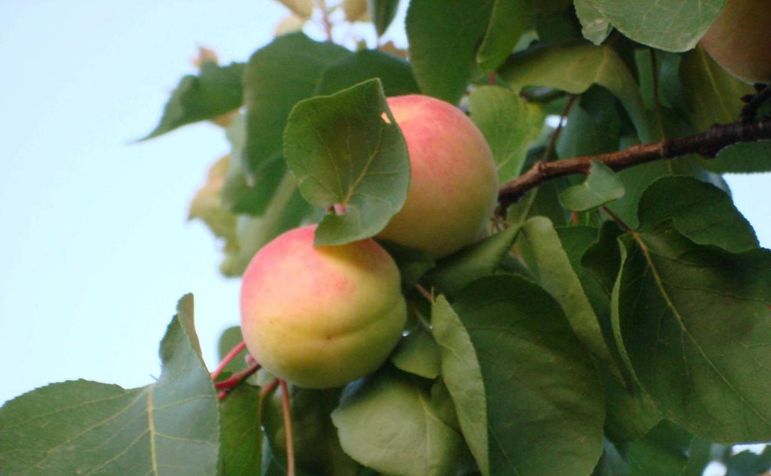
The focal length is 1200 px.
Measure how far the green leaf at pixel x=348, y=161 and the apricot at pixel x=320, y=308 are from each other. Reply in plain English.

The Euclidean distance from the green leaf at pixel x=348, y=161 to the apricot at pixel x=320, y=308 measures 1.7 inches.

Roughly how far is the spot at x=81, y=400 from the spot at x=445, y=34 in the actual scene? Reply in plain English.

The spot at x=81, y=400 and the spot at x=445, y=34 sit about 6.9 inches from each other.

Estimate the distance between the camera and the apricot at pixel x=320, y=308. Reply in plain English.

The z-distance from the camera to the apricot at pixel x=320, y=308 is 12.8 inches.

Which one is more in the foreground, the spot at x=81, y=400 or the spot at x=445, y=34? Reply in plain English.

For the spot at x=81, y=400 versus the spot at x=445, y=34, closer to the camera is the spot at x=81, y=400.

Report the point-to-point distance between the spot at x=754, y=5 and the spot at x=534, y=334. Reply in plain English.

The distance separating the spot at x=754, y=5 and the spot at x=534, y=334 is roughly 4.5 inches.

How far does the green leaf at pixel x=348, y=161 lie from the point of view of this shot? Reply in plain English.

The camera is separated from the green leaf at pixel x=348, y=161 by 13.2 inches.

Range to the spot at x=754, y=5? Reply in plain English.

The camera sees the spot at x=754, y=5 at a depth of 13.6 inches.

